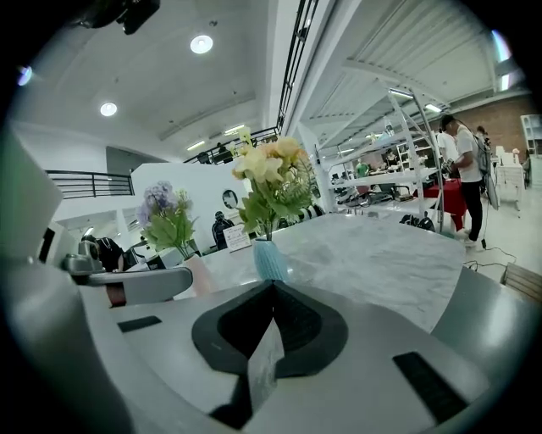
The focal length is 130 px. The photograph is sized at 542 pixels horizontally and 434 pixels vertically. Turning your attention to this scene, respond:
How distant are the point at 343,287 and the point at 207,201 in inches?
151.40

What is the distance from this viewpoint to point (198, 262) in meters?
0.256

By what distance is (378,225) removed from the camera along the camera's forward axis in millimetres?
363

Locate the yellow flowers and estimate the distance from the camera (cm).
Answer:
(268, 169), 16.2 cm

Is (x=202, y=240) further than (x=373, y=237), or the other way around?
(x=202, y=240)

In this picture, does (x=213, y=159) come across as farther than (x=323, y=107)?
Yes

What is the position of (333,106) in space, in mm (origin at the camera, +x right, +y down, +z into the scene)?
(1438, -2754, 2374)

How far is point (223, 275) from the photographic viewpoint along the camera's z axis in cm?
40.0

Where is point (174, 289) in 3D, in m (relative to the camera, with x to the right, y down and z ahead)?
(-0.088, 0.063, 0.088)

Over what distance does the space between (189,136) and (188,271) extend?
343.86 inches

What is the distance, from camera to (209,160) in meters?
4.935

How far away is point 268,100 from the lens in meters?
4.311

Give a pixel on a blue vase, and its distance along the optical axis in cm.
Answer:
(272, 258), 22.3 cm

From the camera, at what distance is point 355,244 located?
317 millimetres

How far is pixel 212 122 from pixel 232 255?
7930 millimetres

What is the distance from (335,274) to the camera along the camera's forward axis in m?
0.243

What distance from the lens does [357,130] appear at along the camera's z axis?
172.5cm

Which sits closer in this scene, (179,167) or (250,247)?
(250,247)

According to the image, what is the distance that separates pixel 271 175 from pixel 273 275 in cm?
17.3
